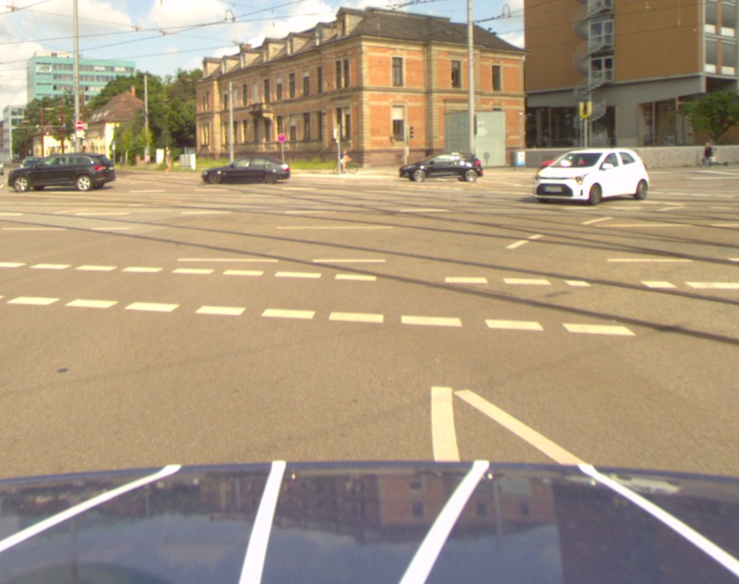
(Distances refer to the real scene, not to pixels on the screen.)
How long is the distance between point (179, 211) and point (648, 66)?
54.6m

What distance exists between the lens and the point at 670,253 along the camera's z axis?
10.1 m

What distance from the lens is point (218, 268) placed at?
8595 millimetres

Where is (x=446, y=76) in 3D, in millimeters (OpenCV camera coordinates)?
(6423, -18197, 49829)

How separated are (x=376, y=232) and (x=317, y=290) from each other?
5018mm

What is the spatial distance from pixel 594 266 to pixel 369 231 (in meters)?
4.69

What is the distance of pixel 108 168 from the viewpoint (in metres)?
24.0

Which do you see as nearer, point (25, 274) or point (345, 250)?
point (25, 274)

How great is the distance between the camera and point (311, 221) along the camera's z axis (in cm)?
1410

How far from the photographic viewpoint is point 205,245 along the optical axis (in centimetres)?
1067

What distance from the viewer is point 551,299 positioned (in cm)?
733

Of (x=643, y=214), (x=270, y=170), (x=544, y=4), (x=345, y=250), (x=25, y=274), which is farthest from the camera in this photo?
(x=544, y=4)

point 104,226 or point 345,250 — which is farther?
point 104,226

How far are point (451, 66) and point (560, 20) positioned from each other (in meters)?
20.4

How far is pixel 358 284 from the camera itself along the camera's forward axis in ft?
25.8

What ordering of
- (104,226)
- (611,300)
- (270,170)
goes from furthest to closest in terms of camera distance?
1. (270,170)
2. (104,226)
3. (611,300)

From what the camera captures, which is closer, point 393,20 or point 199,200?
point 199,200

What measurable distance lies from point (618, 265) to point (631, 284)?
130 centimetres

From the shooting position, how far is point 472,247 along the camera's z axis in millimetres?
10599

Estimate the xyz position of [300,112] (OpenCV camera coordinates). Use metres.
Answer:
(-6.72, -16.95, 55.20)

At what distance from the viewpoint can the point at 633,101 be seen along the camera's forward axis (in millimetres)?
59338

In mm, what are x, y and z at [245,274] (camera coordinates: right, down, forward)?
(-1743, -229, 8233)

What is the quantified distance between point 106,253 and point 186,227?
3.48 metres
